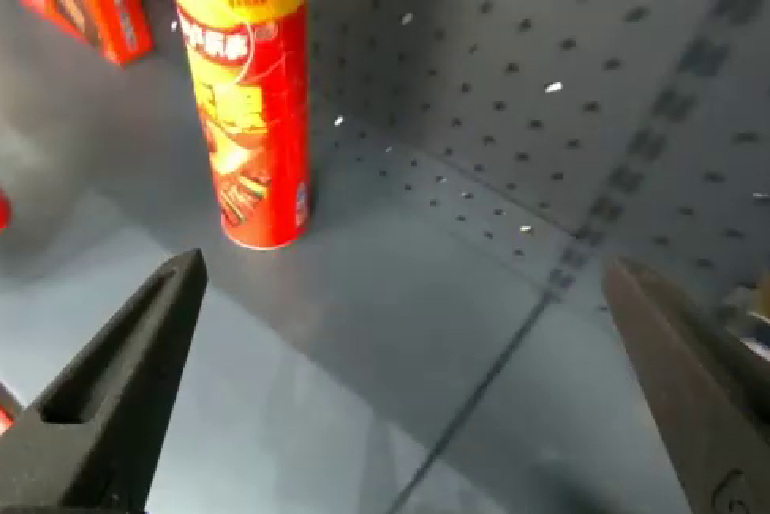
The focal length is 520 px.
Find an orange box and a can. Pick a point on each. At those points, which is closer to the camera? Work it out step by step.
Orange box: pixel (105, 26), depth ≈ 47.6 cm
Can: pixel (244, 34), depth ≈ 24.8 cm
Comparison: 24.8 < 47.6
Closer to the camera: can
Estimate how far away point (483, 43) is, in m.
0.295
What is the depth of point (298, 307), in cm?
36.7
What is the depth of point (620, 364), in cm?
36.8
